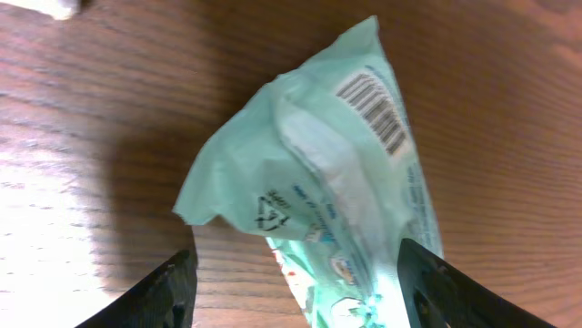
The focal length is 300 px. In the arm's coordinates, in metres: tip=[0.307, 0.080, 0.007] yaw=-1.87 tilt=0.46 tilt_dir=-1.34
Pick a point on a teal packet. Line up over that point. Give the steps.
Teal packet: at (306, 172)
Spot straight below the gripper: (275, 255)
Gap right in the image ≈ 0.001 m
Gap up in the image ≈ 0.034 m
Image right, in the arm's axes = (cos(yaw), sin(yaw)) = (cos(-1.87), sin(-1.87)) = (-0.295, -0.956)
Image up, in the arm's axes = (-sin(yaw), cos(yaw)) = (0.956, -0.295)
Move = gap right × image right + gap up × image up = 0.001 × (-0.295, -0.956) + 0.034 × (0.956, -0.295) = (0.032, -0.011) m
Target = tip + move = (0.307, 0.080) + (0.032, -0.011) = (0.339, 0.069) m
Length of the move = √(0.032² + (-0.011)²) = 0.034 m
Lined up before moving (within 0.02 m)? 0.034 ≥ 0.02, so no
